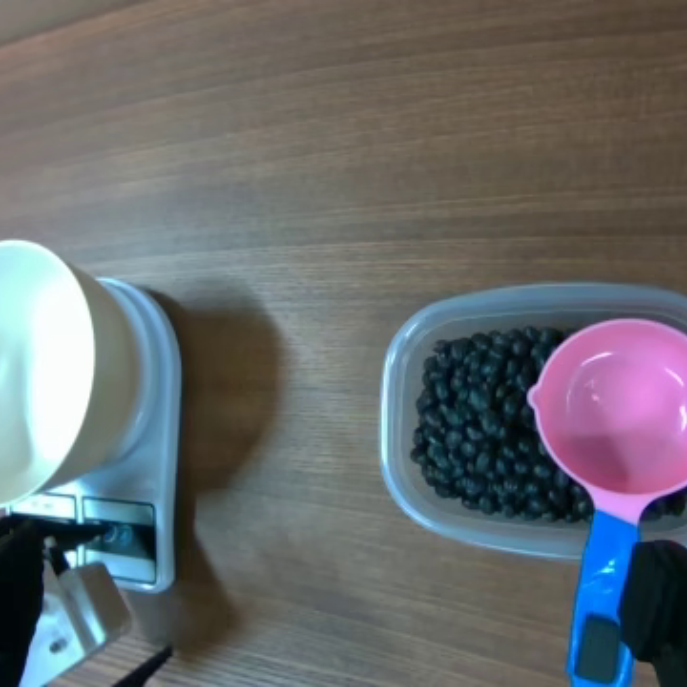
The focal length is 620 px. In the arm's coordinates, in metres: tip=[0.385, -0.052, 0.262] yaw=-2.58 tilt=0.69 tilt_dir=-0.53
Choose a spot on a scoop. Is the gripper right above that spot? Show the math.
Scoop: at (626, 397)
Where the gripper would land: (509, 490)
Gap right in the picture ~ 0.054 m
Gap up in the picture ~ 0.043 m
Picture right, in the arm's axes = (cos(yaw), sin(yaw)) = (cos(-2.58), sin(-2.58)) = (-0.846, -0.533)
Picture up, in the arm's axes = (-sin(yaw), cos(yaw)) = (0.533, -0.846)
Move = gap right * picture right + gap up * picture up = 0.054 * (-0.846, -0.533) + 0.043 * (0.533, -0.846) = (-0.023, -0.065) m
New position = tip + move = (0.385, -0.052) + (-0.023, -0.065) = (0.362, -0.117) m
Length of the move = sqrt((-0.023)**2 + (-0.065)**2) = 0.069 m
Lined up (within 0.02 m)? 0.069 >= 0.02, so no
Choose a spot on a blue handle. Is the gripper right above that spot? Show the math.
Blue handle: at (602, 659)
Where the gripper would land: (509, 490)
Gap right in the picture ~ 0.037 m
Gap up in the picture ~ -0.065 m
Picture right, in the arm's axes = (cos(yaw), sin(yaw)) = (cos(-2.58), sin(-2.58)) = (-0.846, -0.533)
Picture up, in the arm's axes = (-sin(yaw), cos(yaw)) = (0.533, -0.846)
Move = gap right * picture right + gap up * picture up = 0.037 * (-0.846, -0.533) + (-0.065) * (0.533, -0.846) = (-0.066, 0.035) m
New position = tip + move = (0.385, -0.052) + (-0.066, 0.035) = (0.319, -0.017) m
Length of the move = sqrt((-0.066)**2 + 0.035**2) = 0.075 m
Lined up (within 0.02 m)? 0.075 >= 0.02, so no
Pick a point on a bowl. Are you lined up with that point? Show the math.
Bowl: at (567, 306)
Where the gripper would land: (509, 490)
Gap right in the picture ~ 0.031 m
Gap up in the picture ~ 0.085 m
Picture right, in the arm's axes = (cos(yaw), sin(yaw)) = (cos(-2.58), sin(-2.58)) = (-0.846, -0.533)
Picture up, in the arm's axes = (-sin(yaw), cos(yaw)) = (0.533, -0.846)
Move = gap right * picture right + gap up * picture up = 0.031 * (-0.846, -0.533) + 0.085 * (0.533, -0.846) = (0.019, -0.088) m
New position = tip + move = (0.385, -0.052) + (0.019, -0.088) = (0.404, -0.140) m
Length of the move = sqrt(0.019**2 + (-0.088)**2) = 0.090 m
Lined up (within 0.02 m)? 0.090 >= 0.02, so no
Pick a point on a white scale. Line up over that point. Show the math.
White scale: at (123, 497)
Where the gripper would land: (509, 490)
Gap right in the picture ~ -0.266 m
Gap up in the picture ~ -0.015 m
Picture right, in the arm's axes = (cos(yaw), sin(yaw)) = (cos(-2.58), sin(-2.58)) = (-0.846, -0.533)
Picture up, in the arm's axes = (-sin(yaw), cos(yaw)) = (0.533, -0.846)
Move = gap right * picture right + gap up * picture up = -0.266 * (-0.846, -0.533) + (-0.015) * (0.533, -0.846) = (0.217, 0.154) m
New position = tip + move = (0.385, -0.052) + (0.217, 0.154) = (0.602, 0.102) m
Length of the move = sqrt(0.217**2 + 0.154**2) = 0.266 m
Lined up before the move (within 0.02 m)? 0.266 >= 0.02, so no
